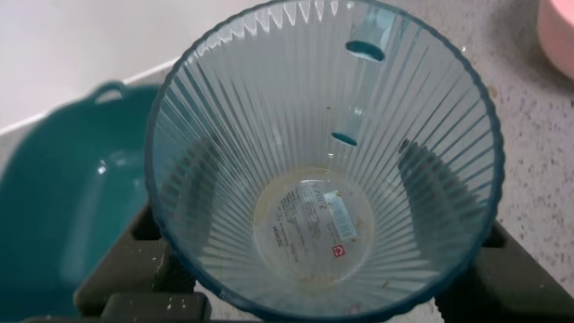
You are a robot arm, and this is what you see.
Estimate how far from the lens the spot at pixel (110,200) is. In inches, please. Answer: It's 13.6 in away.
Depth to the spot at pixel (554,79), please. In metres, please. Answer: Maybe 0.263 m.
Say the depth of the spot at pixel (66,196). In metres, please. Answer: The camera is 0.328 m from the spot at pixel (66,196).
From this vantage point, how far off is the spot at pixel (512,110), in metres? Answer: It's 0.261 m away.
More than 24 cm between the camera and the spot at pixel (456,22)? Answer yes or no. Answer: Yes
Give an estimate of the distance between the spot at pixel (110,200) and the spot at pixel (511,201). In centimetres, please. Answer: roughly 39.6 cm
